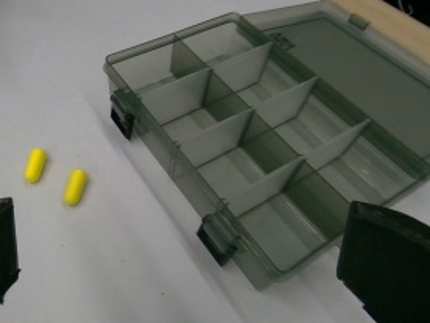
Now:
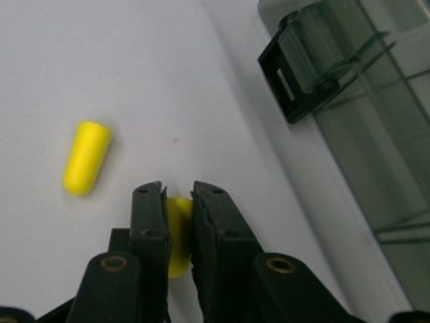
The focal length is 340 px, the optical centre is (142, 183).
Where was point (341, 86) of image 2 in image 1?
[134, 117]
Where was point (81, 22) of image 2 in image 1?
[29, 114]
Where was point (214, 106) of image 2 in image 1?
[95, 140]
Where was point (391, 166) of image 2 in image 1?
[158, 142]
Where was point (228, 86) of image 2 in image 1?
[101, 131]
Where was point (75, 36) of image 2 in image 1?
[27, 120]
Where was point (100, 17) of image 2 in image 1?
[38, 111]
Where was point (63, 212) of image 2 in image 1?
[24, 193]
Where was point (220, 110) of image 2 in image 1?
[98, 141]
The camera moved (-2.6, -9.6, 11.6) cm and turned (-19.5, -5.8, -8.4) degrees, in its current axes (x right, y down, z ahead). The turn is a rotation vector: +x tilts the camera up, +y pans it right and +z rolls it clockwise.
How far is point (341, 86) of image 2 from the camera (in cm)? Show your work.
Same point in image 1: (134, 117)
Lens distortion: small
With the camera's turn undone = (134, 117) rotated by (19.5, 5.8, 8.4) degrees = (191, -15)
Parallax in x = 191 - 341 = -150 px
Pixels from centre = 191 - 142 = 49 px
Depth = (focal length · move right - pixels from centre · move ahead) / parallax = (340 · (-2.6) - 49 · 11.6) / (-150) = (-884 - 568.4) / (-150) = -1452.4 / (-150) = 9.7 cm
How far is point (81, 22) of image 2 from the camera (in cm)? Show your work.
Same point in image 1: (29, 114)
Lens distortion: small
With the camera's turn undone = (29, 114) rotated by (19.5, 5.8, 8.4) degrees = (74, -33)
Parallax in y = -33 - 22 = -55 px
Pixels from centre = -33 - 183 = -216 px
Depth = (focal length · move down - pixels from centre · move ahead) / parallax = (340 · (-9.6) - (-216) · 11.6) / (-55) = (-3264 - (-2505.6)) / (-55) = -758.4 / (-55) = 13.8 cm
